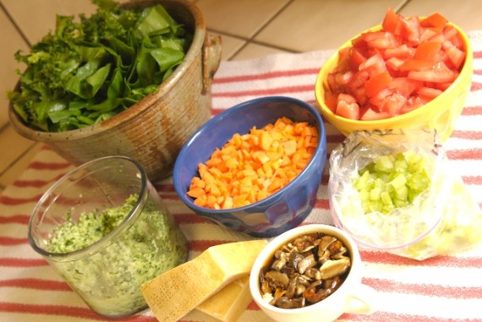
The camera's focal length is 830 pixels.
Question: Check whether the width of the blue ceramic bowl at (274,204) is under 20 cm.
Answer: Yes

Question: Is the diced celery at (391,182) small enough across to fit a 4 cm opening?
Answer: No

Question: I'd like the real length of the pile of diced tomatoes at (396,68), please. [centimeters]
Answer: About 12.7 cm

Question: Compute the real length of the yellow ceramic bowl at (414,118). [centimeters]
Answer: About 12.4 cm

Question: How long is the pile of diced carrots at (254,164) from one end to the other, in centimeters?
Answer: About 12.4 cm

